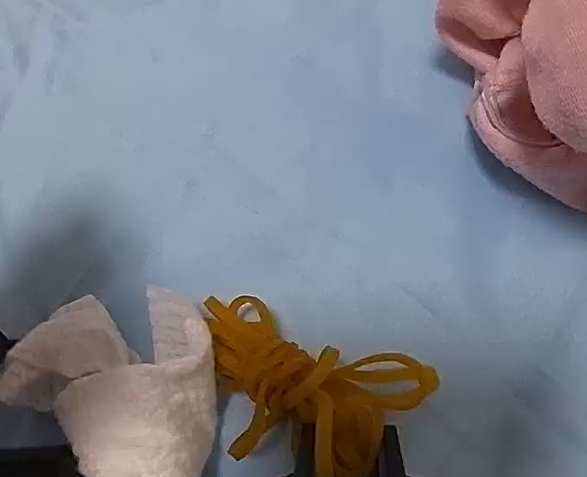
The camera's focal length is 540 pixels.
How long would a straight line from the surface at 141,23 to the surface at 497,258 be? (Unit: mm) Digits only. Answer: 181
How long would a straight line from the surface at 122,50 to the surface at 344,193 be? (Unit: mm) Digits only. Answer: 127
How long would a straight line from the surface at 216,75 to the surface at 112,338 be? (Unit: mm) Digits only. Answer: 105
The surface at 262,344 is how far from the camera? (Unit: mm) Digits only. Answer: 138
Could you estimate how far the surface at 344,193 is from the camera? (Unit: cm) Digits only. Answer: 16.2
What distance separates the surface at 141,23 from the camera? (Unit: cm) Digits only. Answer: 22.2
